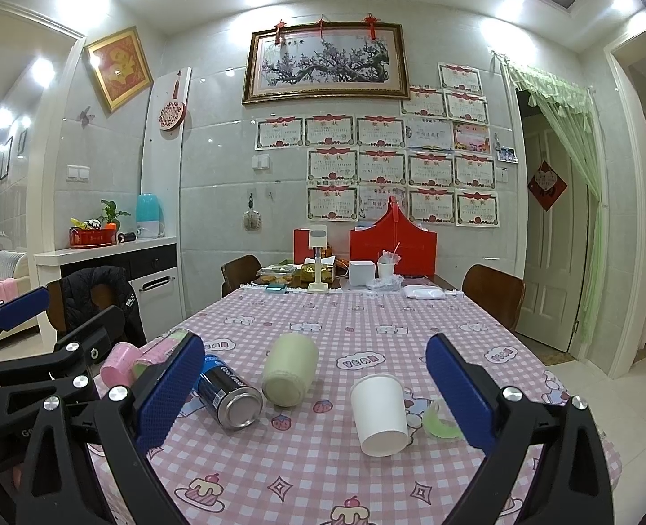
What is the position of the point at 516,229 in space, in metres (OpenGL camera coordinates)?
(1.155, 0.189, -1.355)

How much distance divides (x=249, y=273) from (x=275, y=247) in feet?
1.10

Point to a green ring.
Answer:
[441,424]

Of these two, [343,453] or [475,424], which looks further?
[343,453]

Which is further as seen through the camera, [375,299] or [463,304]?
[375,299]

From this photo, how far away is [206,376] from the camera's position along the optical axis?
1.046ft

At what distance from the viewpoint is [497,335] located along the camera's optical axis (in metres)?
0.56

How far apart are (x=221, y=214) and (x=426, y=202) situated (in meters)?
1.17

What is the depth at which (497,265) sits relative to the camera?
4.603 ft

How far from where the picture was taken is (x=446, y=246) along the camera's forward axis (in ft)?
4.69

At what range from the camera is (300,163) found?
1462 millimetres

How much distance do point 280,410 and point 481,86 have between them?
1.88 meters

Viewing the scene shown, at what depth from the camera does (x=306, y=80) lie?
4.481 feet

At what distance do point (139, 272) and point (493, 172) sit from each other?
6.777 ft

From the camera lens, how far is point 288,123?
56.43 inches

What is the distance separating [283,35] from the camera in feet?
4.34

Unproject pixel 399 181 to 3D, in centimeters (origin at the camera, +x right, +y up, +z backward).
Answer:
(41.1, 43.3, -141.0)

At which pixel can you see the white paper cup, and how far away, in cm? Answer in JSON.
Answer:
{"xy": [381, 415], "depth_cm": 26.6}

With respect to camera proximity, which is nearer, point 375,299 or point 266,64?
point 375,299
